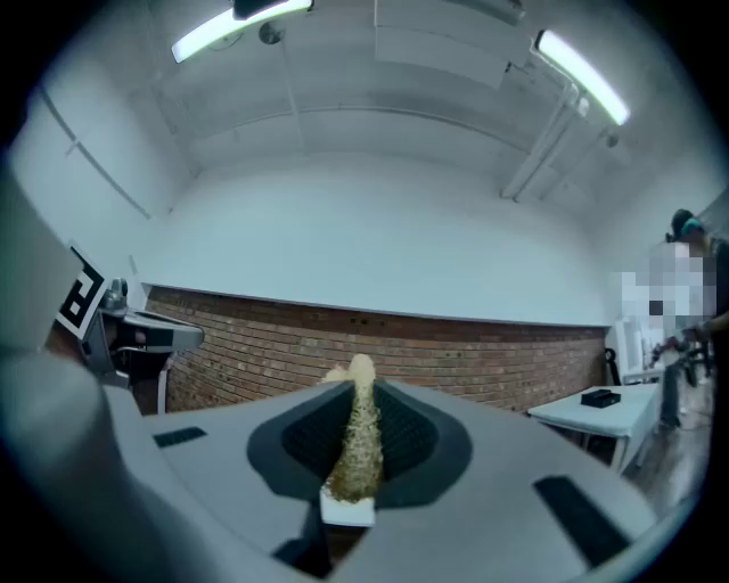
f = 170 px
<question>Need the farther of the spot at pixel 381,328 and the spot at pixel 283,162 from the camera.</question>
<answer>the spot at pixel 283,162</answer>
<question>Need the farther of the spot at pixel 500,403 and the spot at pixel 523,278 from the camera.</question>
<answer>the spot at pixel 523,278</answer>
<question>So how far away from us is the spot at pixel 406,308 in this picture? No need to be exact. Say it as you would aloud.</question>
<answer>ninety-nine centimetres</answer>
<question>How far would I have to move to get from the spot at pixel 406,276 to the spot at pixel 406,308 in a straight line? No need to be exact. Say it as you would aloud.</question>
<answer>twenty-one centimetres</answer>
